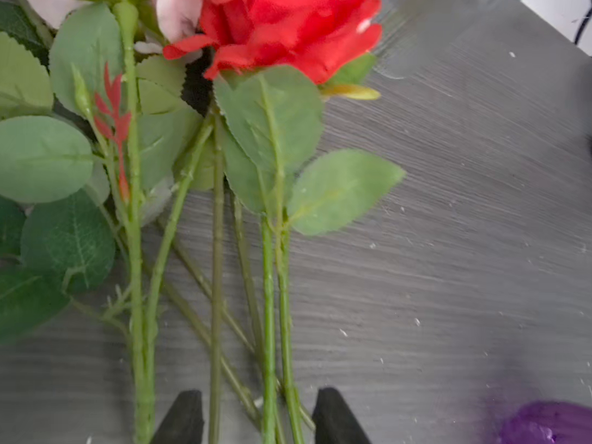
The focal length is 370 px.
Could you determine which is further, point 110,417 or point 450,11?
point 450,11

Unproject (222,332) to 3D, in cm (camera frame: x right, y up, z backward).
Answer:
(-3.6, -4.8, -17.2)

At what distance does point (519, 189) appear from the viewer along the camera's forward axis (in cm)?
36.8

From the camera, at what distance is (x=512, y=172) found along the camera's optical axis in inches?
14.57

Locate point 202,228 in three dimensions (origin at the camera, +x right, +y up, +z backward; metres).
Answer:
(-0.047, -0.003, -0.179)

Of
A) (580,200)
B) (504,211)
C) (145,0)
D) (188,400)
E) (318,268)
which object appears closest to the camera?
(188,400)

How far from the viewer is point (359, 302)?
225 millimetres

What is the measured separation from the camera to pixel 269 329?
6.53 inches

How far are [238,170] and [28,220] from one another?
0.085m

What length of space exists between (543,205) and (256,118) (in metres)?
0.356

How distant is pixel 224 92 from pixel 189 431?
0.343ft

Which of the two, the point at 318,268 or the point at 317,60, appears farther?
the point at 318,268

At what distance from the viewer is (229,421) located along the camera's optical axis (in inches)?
6.50

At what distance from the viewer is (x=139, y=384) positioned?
132 mm

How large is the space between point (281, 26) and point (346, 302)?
15.0cm

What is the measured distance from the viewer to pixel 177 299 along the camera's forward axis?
0.161 meters

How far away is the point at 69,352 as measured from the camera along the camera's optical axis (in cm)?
13.6

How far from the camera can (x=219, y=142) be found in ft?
0.527

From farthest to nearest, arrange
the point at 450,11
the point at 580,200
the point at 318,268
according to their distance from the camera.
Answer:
the point at 580,200 > the point at 450,11 > the point at 318,268

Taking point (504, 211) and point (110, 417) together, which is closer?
point (110, 417)

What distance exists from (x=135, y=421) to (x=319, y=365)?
0.098 metres

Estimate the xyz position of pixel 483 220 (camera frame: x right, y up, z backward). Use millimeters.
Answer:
(152, 2, -321)

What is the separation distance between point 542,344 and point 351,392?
203mm
